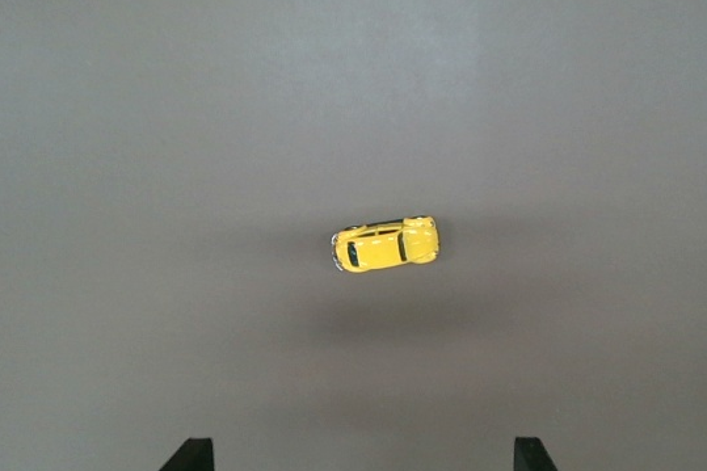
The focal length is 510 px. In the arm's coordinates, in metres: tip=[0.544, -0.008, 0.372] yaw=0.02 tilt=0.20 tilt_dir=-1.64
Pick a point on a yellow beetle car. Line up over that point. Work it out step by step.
Yellow beetle car: pixel (409, 240)
Where the gripper would land: (393, 211)
Error right in the picture: about 0.017 m
Error up in the picture: about -0.024 m
Picture right, in the arm's axes = (cos(yaw), sin(yaw)) = (cos(0.02), sin(0.02)) = (1.000, 0.020)
Picture up, in the arm's axes = (-sin(yaw), cos(yaw)) = (-0.020, 1.000)
Move = error right * picture right + error up * picture up = 0.017 * (1.000, 0.020) + (-0.024) * (-0.020, 1.000) = (0.017, -0.024) m
Goal = tip + move = (0.544, -0.008) + (0.017, -0.024) = (0.561, -0.032) m
Distance to move = sqrt(0.017^2 + (-0.024)^2) = 0.029 m
Lined up already (within 0.02 m)? 0.029 >= 0.02, so no
